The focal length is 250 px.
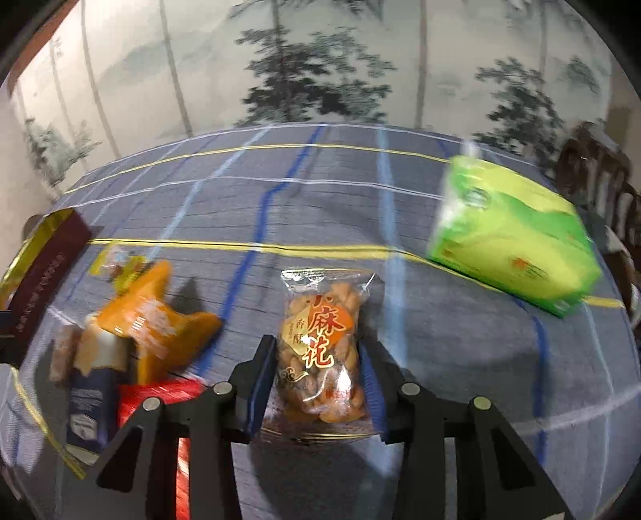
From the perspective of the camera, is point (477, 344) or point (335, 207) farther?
point (335, 207)

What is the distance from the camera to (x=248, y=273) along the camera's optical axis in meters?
0.167

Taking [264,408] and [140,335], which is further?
[140,335]

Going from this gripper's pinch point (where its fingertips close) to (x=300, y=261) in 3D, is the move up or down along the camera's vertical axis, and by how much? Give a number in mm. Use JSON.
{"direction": "up", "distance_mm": 47}

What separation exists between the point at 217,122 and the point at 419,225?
1010mm

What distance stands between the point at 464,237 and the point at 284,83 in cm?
87.3

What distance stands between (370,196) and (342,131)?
21.3 cm

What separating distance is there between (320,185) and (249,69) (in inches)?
31.40

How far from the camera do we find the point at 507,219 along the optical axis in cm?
11.6

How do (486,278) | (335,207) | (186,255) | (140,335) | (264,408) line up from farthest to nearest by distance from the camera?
1. (335,207)
2. (186,255)
3. (486,278)
4. (140,335)
5. (264,408)

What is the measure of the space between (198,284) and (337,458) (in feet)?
0.467

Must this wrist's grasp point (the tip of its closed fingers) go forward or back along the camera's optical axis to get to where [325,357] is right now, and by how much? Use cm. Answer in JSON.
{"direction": "back", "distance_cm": 3.0}

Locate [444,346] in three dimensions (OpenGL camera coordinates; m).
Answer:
(0.072, -0.039, -0.120)

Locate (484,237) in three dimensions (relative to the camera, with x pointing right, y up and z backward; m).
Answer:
(0.103, 0.024, -0.124)

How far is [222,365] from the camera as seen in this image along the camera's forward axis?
0.409ft

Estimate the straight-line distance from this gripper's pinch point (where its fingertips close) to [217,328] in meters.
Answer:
0.062

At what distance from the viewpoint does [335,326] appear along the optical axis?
0.354ft

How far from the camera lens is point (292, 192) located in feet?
0.753

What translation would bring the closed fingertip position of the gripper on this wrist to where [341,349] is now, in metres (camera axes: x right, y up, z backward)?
(0.010, 0.006, 0.029)

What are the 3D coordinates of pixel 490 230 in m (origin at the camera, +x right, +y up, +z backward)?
(0.107, 0.029, -0.122)

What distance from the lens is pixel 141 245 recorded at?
20.2 cm

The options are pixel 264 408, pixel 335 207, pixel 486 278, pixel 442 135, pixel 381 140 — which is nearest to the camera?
pixel 264 408

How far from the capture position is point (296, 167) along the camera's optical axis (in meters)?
0.267

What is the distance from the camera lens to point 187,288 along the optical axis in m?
0.162

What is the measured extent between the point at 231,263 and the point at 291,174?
0.138 m

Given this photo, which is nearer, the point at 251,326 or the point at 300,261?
the point at 251,326

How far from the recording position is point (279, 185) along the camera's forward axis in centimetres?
24.2
